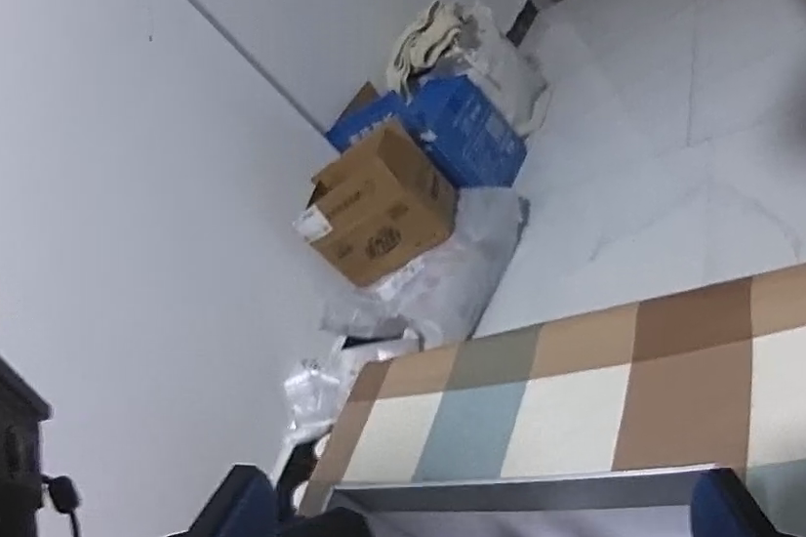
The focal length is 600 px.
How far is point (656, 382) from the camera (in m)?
0.274
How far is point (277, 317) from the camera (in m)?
1.216
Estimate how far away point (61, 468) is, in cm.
81.6
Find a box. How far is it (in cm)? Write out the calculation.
Location: (380, 207)
Edges: (324, 256), (432, 163)
Apparent size = sqrt((432 - 324)^2 + (256 - 163)^2) = 143 px
Real size ≈ 29.8 cm
Distance = focal length * real size / apparent size = 600 * 29.8 / 143 = 125.0 cm
